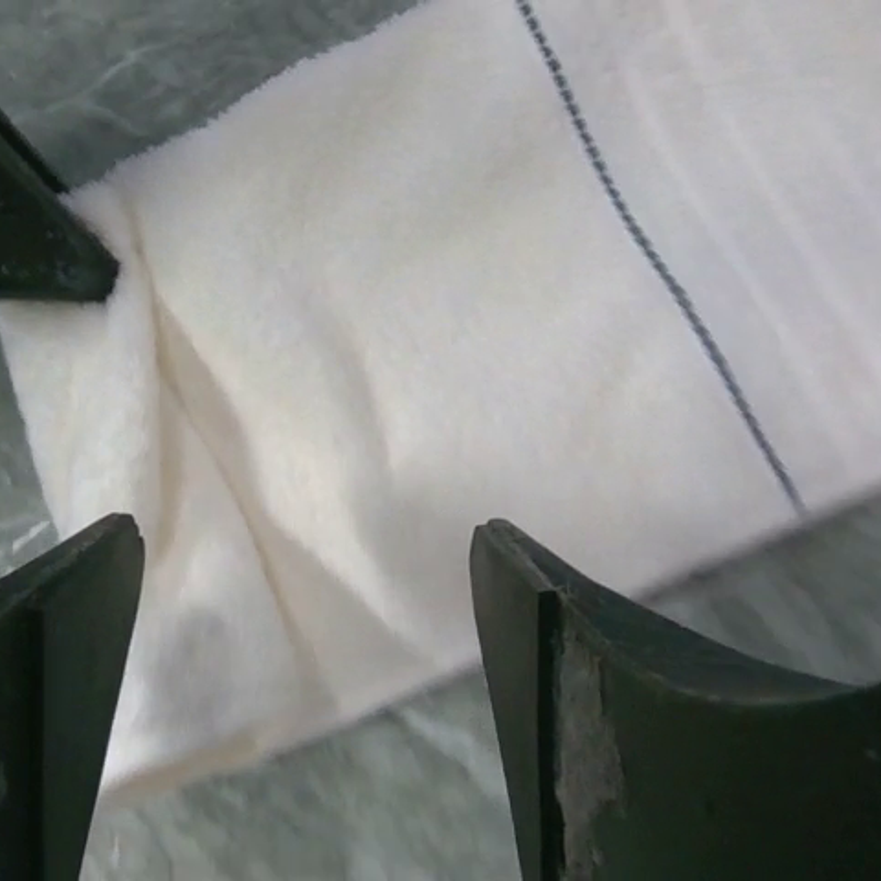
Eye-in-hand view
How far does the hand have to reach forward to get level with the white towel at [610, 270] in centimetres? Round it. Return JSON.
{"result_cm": 7}
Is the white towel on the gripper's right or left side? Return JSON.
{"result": "right"}
